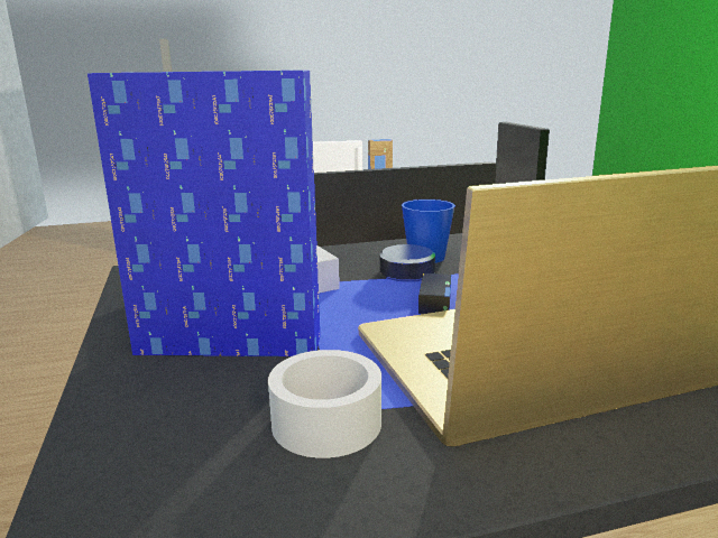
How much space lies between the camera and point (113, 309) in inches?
30.40

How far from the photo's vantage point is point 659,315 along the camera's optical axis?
497 mm

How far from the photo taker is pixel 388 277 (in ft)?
2.829

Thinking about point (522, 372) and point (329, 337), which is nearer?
point (522, 372)

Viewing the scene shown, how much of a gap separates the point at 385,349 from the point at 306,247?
0.142 meters

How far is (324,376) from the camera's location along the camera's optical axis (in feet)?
1.791

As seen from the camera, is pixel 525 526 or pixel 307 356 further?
pixel 307 356

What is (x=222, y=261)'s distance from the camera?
1.983 feet

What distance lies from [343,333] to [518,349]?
0.276 metres

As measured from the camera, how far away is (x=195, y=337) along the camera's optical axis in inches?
25.02

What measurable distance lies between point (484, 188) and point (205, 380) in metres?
0.361

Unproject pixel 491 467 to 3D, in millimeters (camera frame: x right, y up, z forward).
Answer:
(106, -159, 459)

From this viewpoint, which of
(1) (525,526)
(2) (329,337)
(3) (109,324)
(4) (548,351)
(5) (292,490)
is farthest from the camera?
(3) (109,324)

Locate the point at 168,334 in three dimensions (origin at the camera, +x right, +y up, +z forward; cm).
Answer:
(-21.1, -7.3, 63.6)

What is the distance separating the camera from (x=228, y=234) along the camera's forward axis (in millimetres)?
594

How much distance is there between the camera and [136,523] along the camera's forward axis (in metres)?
0.407

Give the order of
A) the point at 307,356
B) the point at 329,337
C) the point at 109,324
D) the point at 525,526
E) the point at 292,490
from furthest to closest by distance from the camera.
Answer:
the point at 109,324, the point at 329,337, the point at 307,356, the point at 292,490, the point at 525,526

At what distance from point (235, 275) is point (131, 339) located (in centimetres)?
14.4

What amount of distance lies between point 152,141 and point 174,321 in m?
0.194

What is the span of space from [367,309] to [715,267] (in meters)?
0.401

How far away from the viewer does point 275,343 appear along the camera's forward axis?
634mm

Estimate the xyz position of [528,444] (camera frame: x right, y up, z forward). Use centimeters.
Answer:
(14.4, -14.9, 48.6)
